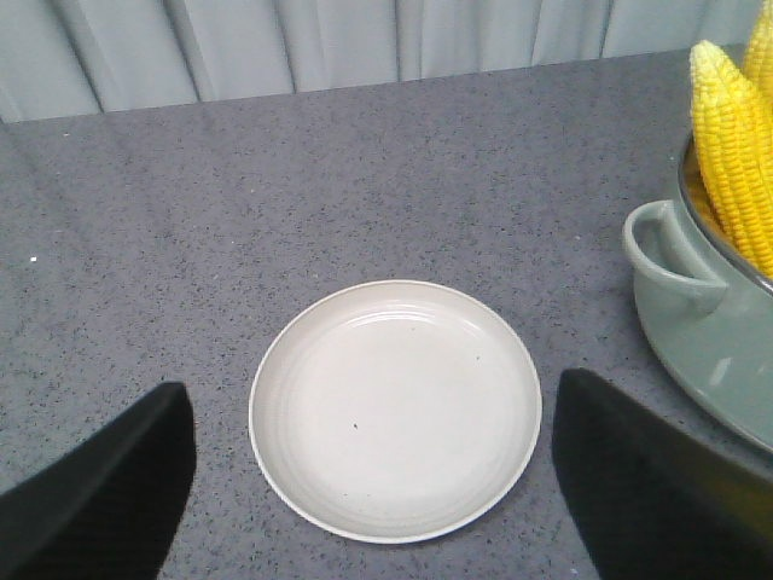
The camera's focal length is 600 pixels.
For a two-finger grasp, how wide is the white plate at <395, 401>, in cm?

Approx. 19.0 cm.

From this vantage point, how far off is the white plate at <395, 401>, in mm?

Approx. 416 mm.

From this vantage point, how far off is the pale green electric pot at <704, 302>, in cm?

Approx. 33.4 cm.

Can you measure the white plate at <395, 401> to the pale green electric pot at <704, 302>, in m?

Approx. 0.201 m.

